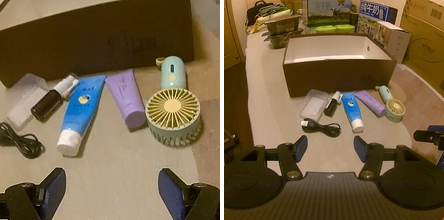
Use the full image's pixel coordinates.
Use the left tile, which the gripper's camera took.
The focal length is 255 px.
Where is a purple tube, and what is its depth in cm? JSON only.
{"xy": [127, 98], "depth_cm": 31.6}
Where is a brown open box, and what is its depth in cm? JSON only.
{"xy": [86, 37], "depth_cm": 34.8}
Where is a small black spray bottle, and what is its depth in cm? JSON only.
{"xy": [52, 101], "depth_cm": 36.9}
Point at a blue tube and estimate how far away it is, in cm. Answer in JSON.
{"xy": [79, 111], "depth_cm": 34.3}
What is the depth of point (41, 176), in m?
0.310
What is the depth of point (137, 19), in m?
0.318
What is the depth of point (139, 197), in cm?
26.1
